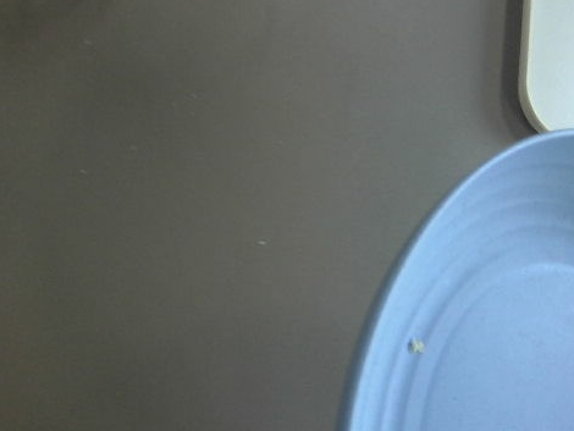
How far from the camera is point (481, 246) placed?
7.85 inches

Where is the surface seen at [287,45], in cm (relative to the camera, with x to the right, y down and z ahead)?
(0.0, -9.6, 31.7)

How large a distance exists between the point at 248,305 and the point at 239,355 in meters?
0.025

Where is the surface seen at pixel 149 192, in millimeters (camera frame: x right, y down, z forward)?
(-67, -11, 280)

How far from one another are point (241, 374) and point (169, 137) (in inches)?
4.85

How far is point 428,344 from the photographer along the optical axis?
192mm

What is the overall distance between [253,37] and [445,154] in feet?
0.440

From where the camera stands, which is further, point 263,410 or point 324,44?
point 324,44

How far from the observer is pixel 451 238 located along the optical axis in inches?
7.51

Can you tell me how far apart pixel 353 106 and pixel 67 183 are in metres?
0.160

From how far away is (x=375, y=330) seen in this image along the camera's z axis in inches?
6.29

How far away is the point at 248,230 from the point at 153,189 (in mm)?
52

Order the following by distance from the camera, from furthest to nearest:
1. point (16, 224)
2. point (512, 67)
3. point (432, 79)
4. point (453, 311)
point (512, 67) > point (432, 79) > point (16, 224) > point (453, 311)

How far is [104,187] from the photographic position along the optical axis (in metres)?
0.272

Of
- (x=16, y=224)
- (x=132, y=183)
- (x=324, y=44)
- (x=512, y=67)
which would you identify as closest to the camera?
(x=16, y=224)

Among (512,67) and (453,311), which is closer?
(453,311)

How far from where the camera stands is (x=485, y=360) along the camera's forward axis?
0.666 ft

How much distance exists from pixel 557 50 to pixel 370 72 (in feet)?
0.496

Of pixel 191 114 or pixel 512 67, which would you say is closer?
pixel 191 114

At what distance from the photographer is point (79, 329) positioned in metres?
0.260

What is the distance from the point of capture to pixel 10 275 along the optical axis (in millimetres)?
253

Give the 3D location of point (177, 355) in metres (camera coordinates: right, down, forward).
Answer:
(-0.052, 0.067, 0.273)

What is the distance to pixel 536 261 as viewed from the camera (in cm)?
21.3
